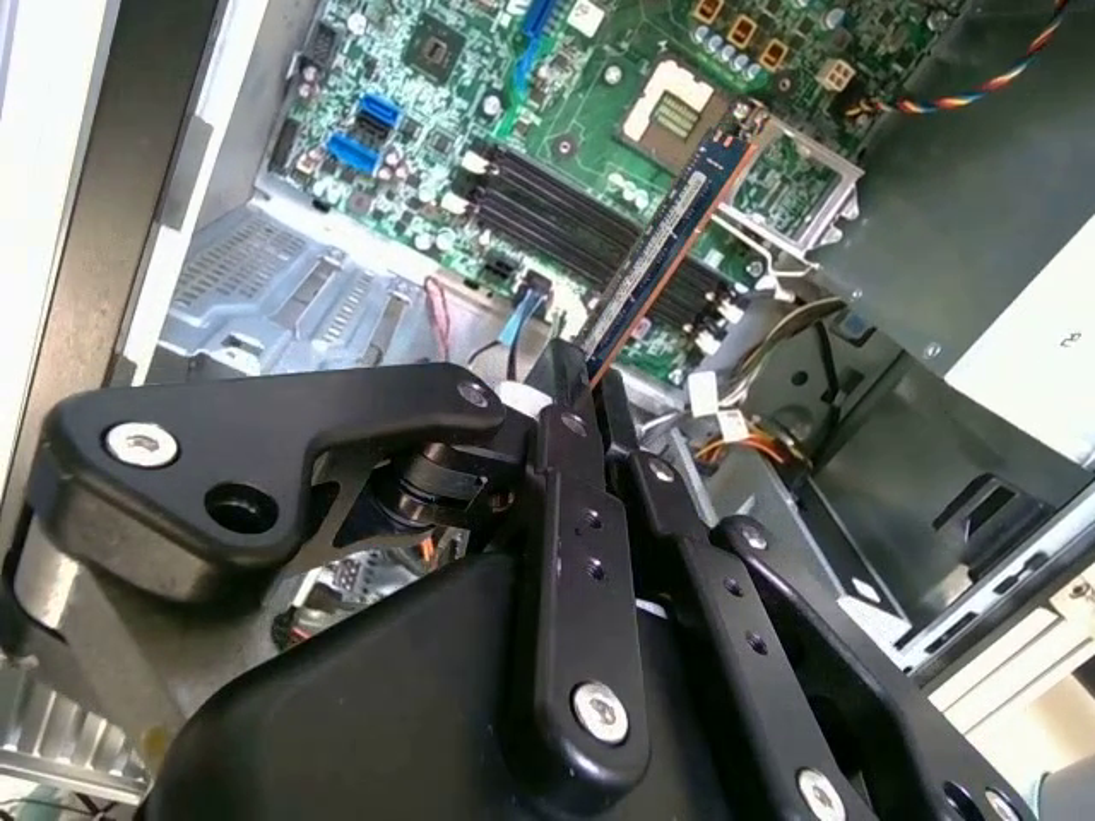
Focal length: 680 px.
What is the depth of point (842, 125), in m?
0.32
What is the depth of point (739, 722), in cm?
7.1
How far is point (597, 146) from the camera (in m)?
0.32
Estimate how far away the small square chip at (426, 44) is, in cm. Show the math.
Real size ≈ 2.1 cm
Edge pixels: (411, 37), (455, 59)
Size in the image = √((455 − 411)² + (59 − 37)²) = 49 px
Distance from the camera = focal length × real size ÷ size in the image = 680 × 2.1 ÷ 49 = 29.1 cm
